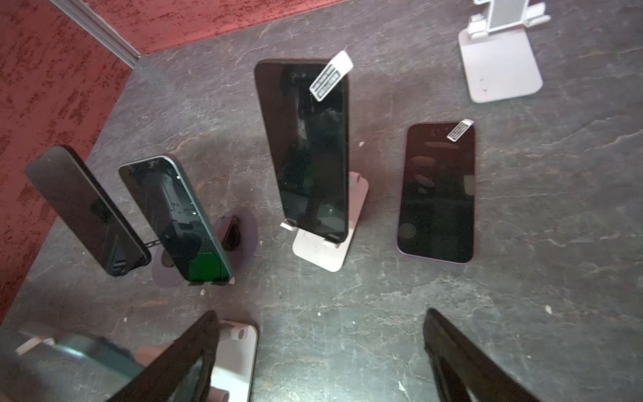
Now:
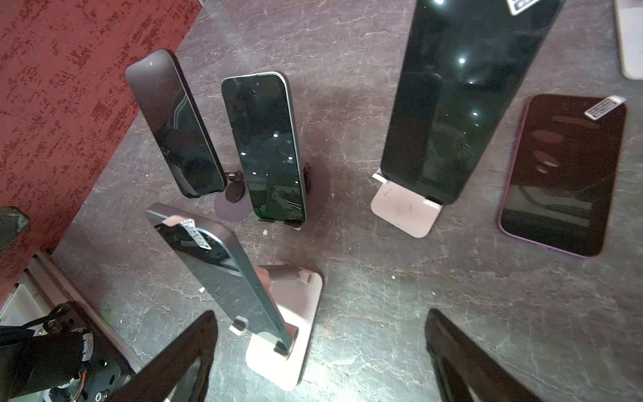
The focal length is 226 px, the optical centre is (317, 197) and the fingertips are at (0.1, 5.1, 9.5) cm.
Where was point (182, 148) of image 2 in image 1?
[97, 231]
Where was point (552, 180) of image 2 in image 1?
[431, 199]
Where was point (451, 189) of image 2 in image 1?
[342, 226]
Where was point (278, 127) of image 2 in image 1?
[179, 200]
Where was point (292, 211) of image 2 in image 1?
[217, 270]
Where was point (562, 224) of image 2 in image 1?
[443, 237]
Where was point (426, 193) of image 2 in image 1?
[324, 233]
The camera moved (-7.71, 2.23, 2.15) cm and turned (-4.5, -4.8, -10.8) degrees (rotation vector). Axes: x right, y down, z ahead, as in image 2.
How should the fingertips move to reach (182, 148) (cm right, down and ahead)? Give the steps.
Same point in image 1: (97, 231)
Lens distortion: small
Without the rotation = (97, 231) rotated by (4.5, 4.8, 10.8) degrees = (131, 174)
Shift in x = 131 - 182 = -51 px
Pixels from centre = 131 - 317 = -186 px
Depth = (focal length * move right - pixels from centre * move ahead) / shift = (226 * (-7.71) - (-186) * 2.15) / (-51) = (-1742.46 - (-399.9)) / (-51) = -1342.56 / (-51) = 26.3 cm
Right of the camera: about -15.8 cm
Down from the camera: about -5.3 cm
Offset = (right, down, depth) - fingertips = (-15.8, -5.3, 26.3) - (0.1, 5.1, 9.5) = (-15.9, -10.4, 16.8) cm
Between the fingers? no
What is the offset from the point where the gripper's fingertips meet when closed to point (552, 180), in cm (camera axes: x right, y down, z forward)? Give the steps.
Same point in image 1: (431, 199)
Lens distortion: small
Without the rotation = (431, 199) rotated by (4.5, 4.8, 10.8) degrees = (455, 205)
Shift in x = 455 - 552 = -97 px
Pixels from centre = 455 - 317 = 138 px
Depth = (focal length * move right - pixels from centre * move ahead) / shift = (226 * (-7.71) - 138 * 2.15) / (-97) = (-1742.46 - 296.7) / (-97) = -2039.16 / (-97) = 21.0 cm
Right of the camera: about 22.0 cm
Down from the camera: about -1.4 cm
Offset = (right, down, depth) - fingertips = (22.0, -1.4, 21.0) - (0.1, 5.1, 9.5) = (21.9, -6.5, 11.5) cm
Between the fingers? no
